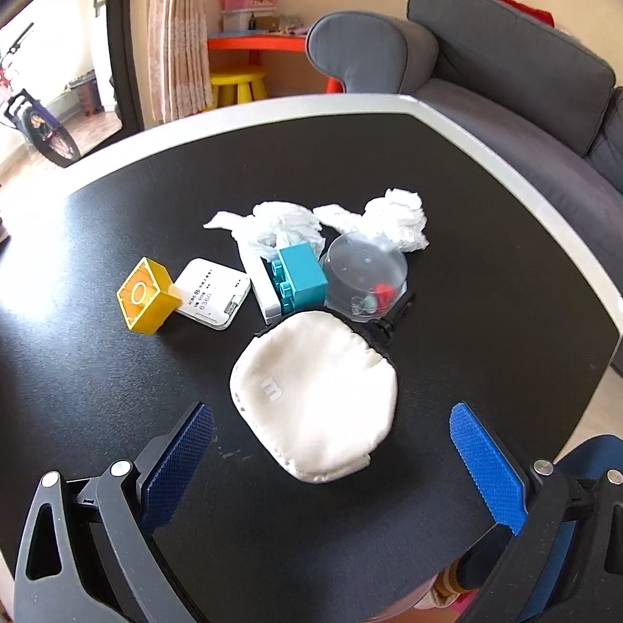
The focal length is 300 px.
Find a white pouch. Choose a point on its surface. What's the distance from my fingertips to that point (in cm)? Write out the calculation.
Where the fingertips would meet: at (331, 402), depth ≈ 13.1 cm
White pouch: at (315, 393), depth ≈ 14.0 cm
Ahead = object depth − fingertip depth = 14.0 − 13.1 = 0.9 cm
Right of the fingertips ≈ -0.8 cm
Down from the fingertips ≈ -0.2 cm
Total distance = √(ahead² + right² + down²) = √(0.9² + (-0.8)² + (-0.2)²) = 1.2 cm
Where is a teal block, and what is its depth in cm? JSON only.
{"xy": [303, 276], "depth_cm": 15.3}
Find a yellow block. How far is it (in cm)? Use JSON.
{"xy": [147, 295], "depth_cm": 14.1}
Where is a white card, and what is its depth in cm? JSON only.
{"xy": [214, 293], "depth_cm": 16.7}
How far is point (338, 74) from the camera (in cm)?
47.0
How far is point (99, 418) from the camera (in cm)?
12.8
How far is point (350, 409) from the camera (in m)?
0.137
